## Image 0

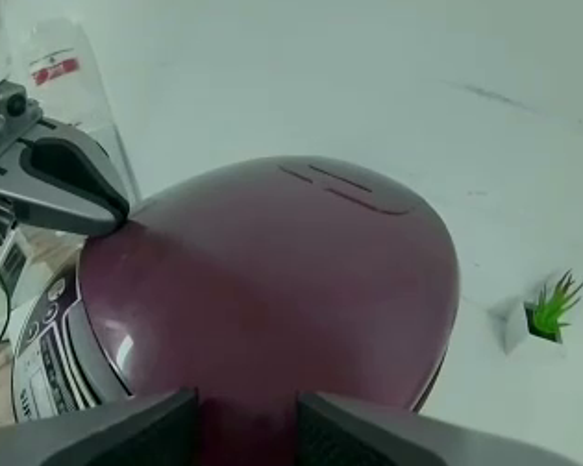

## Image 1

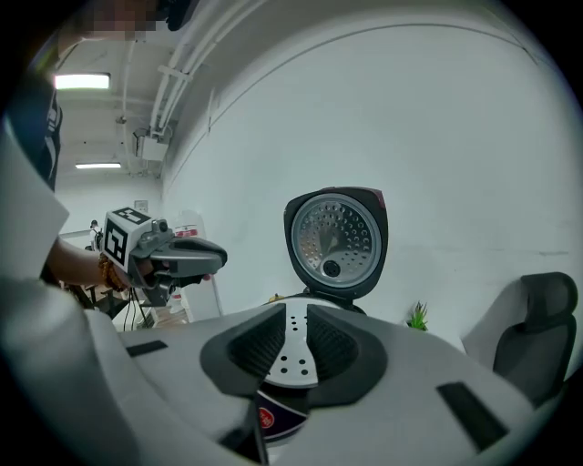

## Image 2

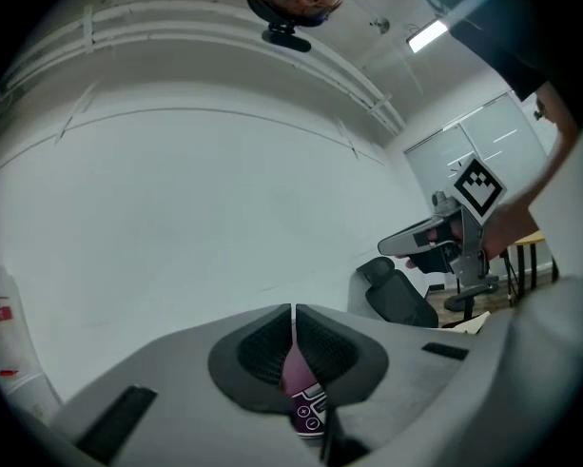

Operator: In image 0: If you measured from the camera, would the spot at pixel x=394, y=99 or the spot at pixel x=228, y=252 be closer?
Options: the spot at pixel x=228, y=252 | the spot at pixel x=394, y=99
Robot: the spot at pixel x=228, y=252
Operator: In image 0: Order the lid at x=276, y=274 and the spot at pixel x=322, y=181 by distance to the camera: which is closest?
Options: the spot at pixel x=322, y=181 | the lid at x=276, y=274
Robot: the lid at x=276, y=274
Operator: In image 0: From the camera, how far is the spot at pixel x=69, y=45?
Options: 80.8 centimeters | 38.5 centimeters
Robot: 80.8 centimeters
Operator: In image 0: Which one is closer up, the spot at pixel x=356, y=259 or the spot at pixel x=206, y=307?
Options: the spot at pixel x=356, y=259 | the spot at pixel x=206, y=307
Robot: the spot at pixel x=206, y=307
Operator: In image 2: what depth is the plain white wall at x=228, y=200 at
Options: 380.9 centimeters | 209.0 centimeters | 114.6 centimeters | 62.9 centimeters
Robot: 62.9 centimeters
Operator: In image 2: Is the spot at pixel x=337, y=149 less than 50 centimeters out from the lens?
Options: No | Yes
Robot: No
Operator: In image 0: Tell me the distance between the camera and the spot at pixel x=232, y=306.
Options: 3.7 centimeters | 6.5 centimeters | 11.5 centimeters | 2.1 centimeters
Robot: 11.5 centimeters
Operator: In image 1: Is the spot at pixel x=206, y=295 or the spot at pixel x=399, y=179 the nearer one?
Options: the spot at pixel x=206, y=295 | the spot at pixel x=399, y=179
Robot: the spot at pixel x=399, y=179
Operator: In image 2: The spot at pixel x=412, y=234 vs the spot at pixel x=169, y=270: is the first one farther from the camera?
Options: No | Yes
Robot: No
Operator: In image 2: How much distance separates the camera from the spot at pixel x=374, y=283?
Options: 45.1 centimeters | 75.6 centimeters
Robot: 75.6 centimeters
